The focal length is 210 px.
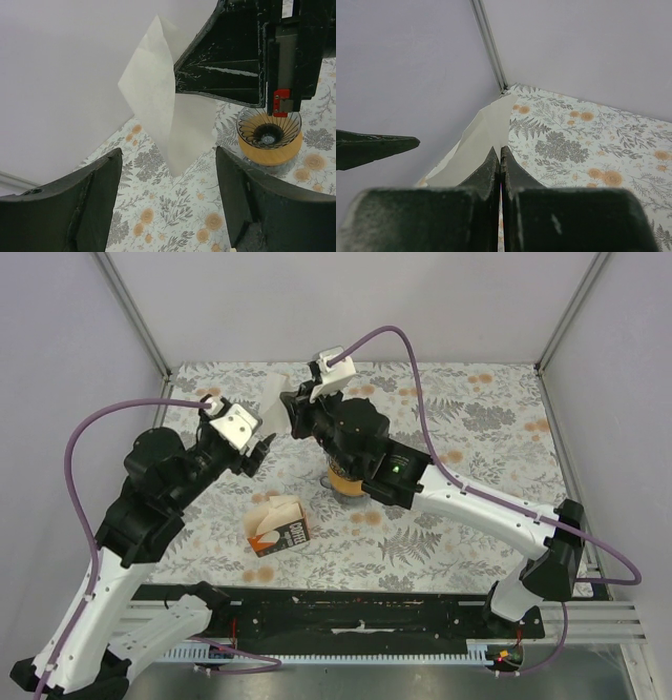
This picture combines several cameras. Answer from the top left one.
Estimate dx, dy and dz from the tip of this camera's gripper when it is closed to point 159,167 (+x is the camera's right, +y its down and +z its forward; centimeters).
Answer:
(-3.3, 10.3, 46.6)

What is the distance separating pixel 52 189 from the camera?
0.076 metres

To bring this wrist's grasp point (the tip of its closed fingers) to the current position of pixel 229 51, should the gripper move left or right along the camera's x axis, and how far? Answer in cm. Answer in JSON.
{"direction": "right", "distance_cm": 3.8}

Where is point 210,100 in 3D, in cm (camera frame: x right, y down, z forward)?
(3.5, -2.3, 18.3)

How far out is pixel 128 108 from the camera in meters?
0.756

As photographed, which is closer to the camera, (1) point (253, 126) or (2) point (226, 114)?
(1) point (253, 126)

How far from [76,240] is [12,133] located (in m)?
0.649

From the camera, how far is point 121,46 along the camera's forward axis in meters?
0.622

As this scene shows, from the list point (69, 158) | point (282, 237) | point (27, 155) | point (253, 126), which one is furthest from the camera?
point (69, 158)

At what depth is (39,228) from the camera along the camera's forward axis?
61 millimetres

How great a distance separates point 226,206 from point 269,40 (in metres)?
0.094

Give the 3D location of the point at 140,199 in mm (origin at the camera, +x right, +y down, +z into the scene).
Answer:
(-86, 209, 586)

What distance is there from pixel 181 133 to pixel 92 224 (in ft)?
0.338

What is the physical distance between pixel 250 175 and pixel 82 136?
2.319ft

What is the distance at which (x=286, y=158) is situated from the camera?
0.381m

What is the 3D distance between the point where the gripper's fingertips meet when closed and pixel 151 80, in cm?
5.9

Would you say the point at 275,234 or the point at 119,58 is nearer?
the point at 275,234

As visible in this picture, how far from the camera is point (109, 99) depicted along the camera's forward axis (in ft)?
2.280

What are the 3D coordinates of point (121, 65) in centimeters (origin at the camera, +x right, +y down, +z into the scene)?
(-16.0, -19.5, 65.3)

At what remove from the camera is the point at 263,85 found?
4.75 inches

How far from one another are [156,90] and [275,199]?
11.8 cm

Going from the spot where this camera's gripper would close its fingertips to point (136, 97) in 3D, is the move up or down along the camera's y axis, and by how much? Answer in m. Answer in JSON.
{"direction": "up", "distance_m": 0.044}

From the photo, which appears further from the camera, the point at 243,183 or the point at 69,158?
the point at 69,158

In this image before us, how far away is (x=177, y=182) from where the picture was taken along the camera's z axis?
56.6cm

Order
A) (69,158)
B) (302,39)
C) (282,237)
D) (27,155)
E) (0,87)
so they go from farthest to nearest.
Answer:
(69,158), (27,155), (0,87), (302,39), (282,237)

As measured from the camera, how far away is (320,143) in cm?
46.6

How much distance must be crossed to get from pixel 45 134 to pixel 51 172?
0.160 metres
